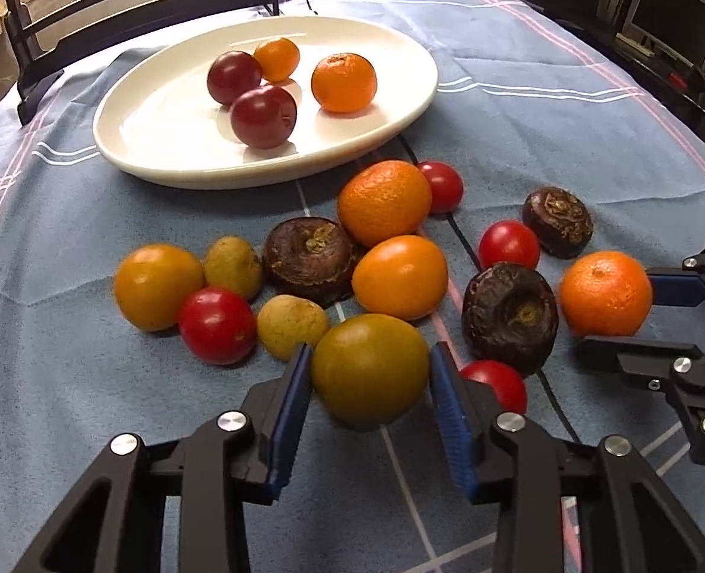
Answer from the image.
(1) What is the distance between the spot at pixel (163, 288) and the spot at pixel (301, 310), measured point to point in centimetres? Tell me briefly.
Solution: About 6 centimetres.
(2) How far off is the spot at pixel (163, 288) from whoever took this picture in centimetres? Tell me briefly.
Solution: 13 centimetres, roughly.
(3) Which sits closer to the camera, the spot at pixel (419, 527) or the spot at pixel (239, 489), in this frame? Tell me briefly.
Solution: The spot at pixel (239, 489).
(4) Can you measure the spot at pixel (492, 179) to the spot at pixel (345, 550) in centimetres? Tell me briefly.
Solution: roughly 20 centimetres
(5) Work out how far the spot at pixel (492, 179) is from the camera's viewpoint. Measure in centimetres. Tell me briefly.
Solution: I'd say 20 centimetres.
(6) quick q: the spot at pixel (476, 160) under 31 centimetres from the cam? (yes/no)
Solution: Yes
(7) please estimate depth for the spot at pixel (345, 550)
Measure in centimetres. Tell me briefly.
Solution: Around 10 centimetres.
